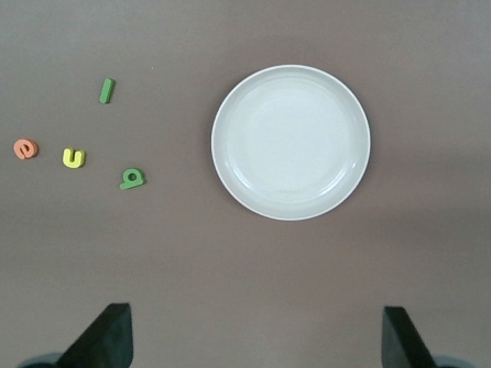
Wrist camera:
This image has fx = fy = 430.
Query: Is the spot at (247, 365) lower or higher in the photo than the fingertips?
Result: Lower
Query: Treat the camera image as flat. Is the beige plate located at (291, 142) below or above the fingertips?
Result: Above
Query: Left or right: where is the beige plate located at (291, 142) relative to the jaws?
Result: Right
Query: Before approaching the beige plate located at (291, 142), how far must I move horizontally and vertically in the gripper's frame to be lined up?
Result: Right: 1.7 cm / up: 3.9 cm
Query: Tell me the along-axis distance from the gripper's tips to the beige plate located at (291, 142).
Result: About 39.5 cm
